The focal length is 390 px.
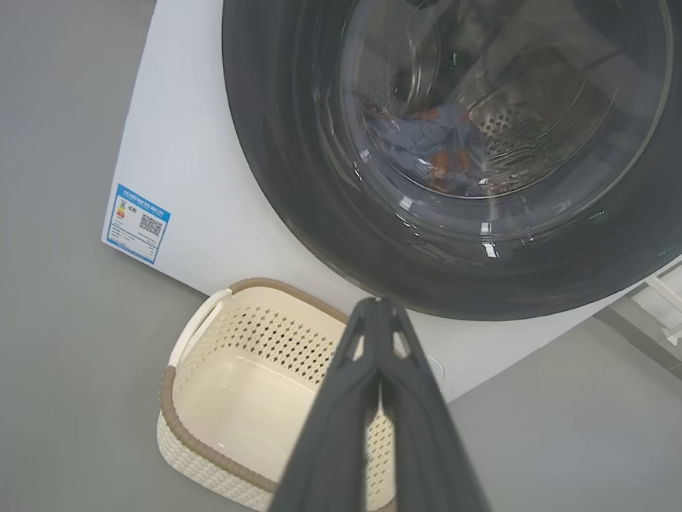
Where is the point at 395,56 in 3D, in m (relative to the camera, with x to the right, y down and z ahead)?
(0.051, -0.192, 0.356)

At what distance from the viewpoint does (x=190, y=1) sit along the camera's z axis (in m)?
0.333

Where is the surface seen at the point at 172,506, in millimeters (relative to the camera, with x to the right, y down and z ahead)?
(-170, 254, 414)

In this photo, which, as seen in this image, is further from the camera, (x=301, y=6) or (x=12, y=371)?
(x=12, y=371)

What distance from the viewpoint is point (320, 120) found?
0.360m

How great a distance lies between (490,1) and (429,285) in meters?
0.275

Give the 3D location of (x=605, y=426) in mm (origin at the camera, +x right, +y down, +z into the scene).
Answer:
(650, 424, 880)

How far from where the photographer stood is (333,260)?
0.418 m

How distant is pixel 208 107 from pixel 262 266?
20.4 centimetres

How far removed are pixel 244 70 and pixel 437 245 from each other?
24.7 centimetres

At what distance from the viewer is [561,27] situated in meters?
0.296

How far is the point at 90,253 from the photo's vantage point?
1.785 feet

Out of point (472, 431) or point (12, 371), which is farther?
point (472, 431)

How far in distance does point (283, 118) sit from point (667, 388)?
1.417 meters

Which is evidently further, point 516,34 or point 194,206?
point 194,206

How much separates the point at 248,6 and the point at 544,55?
25.9cm

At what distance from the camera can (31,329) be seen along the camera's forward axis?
454 millimetres

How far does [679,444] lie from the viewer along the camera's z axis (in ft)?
3.128

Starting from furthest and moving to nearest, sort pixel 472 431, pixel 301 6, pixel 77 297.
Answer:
pixel 472 431 → pixel 77 297 → pixel 301 6

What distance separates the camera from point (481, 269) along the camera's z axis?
1.304ft

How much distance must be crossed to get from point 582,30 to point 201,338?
0.476m

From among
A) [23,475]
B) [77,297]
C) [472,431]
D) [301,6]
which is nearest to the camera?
[301,6]

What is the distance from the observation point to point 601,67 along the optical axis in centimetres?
29.7
